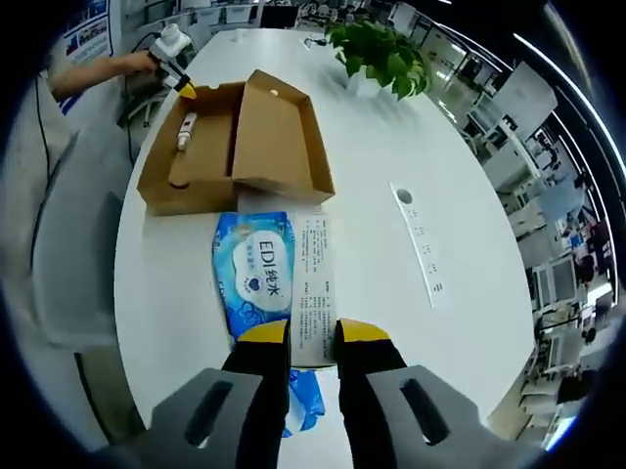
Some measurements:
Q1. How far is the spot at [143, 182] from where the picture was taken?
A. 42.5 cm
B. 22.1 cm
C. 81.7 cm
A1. B

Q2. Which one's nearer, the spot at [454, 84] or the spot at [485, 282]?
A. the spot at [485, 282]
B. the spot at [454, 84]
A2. A

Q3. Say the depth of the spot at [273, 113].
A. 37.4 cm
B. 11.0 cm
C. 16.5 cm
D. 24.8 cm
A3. A

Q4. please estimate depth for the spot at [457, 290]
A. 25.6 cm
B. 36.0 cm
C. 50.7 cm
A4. B

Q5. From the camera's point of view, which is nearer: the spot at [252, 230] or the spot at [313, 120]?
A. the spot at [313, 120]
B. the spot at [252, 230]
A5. B

